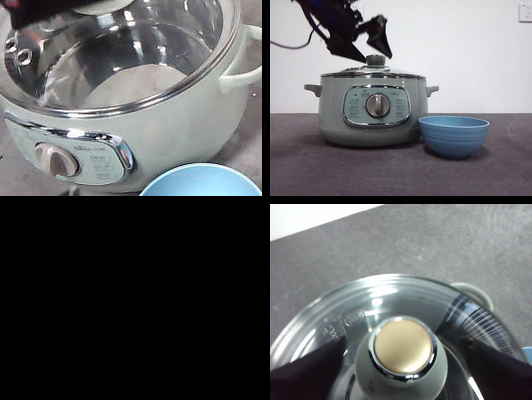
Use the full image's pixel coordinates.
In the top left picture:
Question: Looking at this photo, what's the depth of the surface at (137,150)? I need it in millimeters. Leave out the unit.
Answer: 377

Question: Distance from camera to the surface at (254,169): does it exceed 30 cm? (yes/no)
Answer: Yes.

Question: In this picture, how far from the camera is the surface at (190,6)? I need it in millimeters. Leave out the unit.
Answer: 472

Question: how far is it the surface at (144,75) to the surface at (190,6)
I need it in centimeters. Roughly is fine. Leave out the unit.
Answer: 11

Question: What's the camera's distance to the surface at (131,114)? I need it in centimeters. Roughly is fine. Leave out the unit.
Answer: 35

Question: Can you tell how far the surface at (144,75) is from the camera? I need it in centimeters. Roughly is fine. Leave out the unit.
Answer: 54

